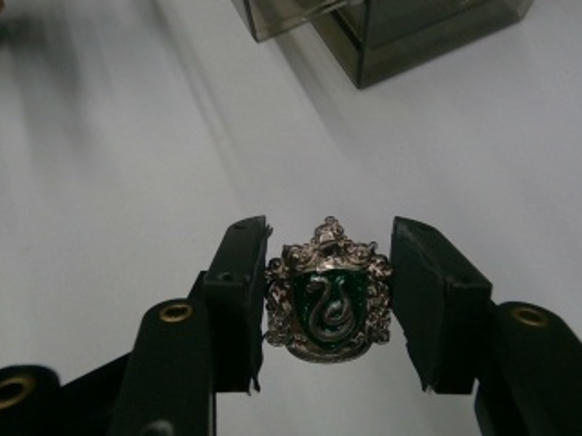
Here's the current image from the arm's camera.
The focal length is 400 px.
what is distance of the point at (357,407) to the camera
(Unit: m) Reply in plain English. 0.198 meters or so.
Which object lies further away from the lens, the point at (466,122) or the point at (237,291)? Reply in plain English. That would be the point at (466,122).
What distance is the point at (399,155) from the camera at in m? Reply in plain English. Approximately 0.249 meters.
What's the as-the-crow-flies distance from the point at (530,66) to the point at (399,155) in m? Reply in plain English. Roughly 0.114 meters.
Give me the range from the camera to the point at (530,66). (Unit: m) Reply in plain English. About 0.266 meters.
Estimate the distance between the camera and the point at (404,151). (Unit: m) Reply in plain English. Roughly 0.250 meters.
